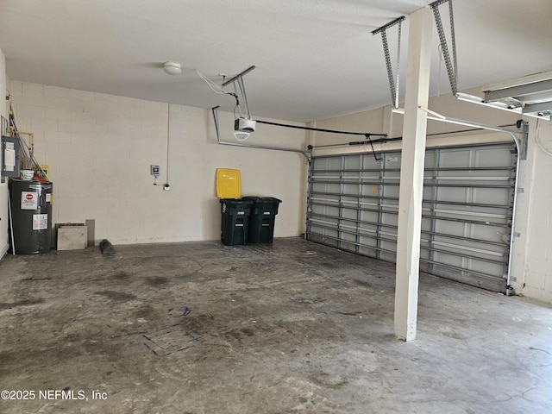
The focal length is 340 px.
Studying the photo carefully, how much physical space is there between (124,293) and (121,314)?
0.64 meters

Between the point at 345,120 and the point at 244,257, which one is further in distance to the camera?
the point at 345,120

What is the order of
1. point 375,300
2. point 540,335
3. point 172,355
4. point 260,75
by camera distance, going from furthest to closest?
point 260,75
point 375,300
point 540,335
point 172,355

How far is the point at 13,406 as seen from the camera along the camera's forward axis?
77.0 inches

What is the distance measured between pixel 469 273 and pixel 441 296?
102 cm

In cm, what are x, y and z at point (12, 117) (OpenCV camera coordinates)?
(-413, -140, 539)

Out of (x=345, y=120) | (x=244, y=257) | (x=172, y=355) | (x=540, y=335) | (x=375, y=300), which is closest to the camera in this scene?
(x=172, y=355)

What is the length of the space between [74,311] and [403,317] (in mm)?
3099

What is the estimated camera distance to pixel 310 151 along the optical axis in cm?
844

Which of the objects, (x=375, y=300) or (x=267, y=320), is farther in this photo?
(x=375, y=300)

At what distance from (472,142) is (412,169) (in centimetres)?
271

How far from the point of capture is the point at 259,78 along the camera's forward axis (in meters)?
5.08

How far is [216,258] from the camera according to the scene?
19.3ft

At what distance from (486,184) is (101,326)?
5079 mm

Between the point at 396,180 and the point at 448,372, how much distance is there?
163 inches

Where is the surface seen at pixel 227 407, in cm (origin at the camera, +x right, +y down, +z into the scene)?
(-29, 119, 204)

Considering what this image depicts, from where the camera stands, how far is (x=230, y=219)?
277 inches

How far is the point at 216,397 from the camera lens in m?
2.13

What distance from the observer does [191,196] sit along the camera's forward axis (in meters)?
7.34

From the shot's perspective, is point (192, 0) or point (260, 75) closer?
point (192, 0)

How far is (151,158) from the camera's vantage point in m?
6.90

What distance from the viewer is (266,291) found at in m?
4.21

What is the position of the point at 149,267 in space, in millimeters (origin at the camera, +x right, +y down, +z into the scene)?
(-1877, 903, 5105)
